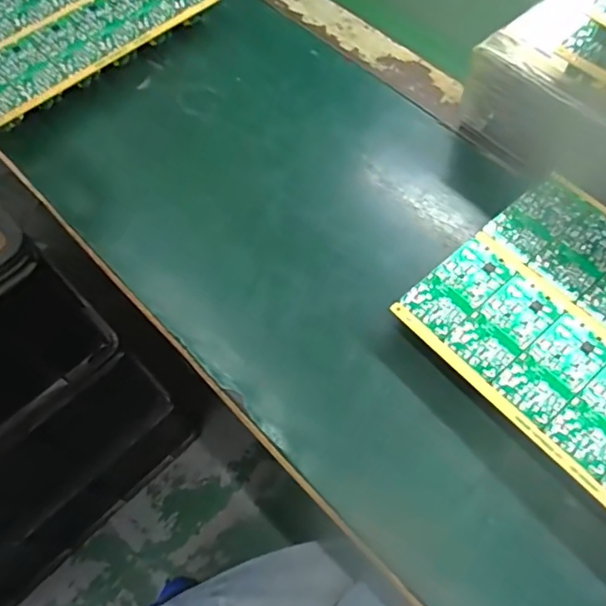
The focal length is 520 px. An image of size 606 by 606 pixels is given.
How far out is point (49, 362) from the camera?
72.4 centimetres

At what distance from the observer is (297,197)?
434 mm

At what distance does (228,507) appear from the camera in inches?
41.50

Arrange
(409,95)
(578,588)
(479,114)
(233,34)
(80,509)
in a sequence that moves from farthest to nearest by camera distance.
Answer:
(80,509), (233,34), (409,95), (479,114), (578,588)

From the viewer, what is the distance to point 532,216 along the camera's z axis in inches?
14.92

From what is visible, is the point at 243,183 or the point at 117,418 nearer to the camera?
the point at 243,183

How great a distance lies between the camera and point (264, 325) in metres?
0.378

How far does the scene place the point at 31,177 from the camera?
0.471m

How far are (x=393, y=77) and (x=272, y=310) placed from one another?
26.2cm

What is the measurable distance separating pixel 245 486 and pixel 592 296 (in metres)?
0.881

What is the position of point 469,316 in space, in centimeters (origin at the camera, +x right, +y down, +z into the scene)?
(11.1, 1.0, 34.6)

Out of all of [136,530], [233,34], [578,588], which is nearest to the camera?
[578,588]

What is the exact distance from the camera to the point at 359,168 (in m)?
0.442

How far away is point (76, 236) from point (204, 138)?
13.9 cm

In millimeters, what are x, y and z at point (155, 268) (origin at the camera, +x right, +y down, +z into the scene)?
(-115, -26, 417)

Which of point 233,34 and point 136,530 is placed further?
point 136,530

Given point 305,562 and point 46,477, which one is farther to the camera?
point 46,477

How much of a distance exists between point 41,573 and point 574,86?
1.165m

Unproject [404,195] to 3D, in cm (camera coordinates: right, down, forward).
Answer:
(8.2, -8.5, 42.7)

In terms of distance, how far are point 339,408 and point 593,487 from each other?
0.158m

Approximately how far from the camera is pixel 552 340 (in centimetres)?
33.2

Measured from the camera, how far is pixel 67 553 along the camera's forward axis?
1.022 metres
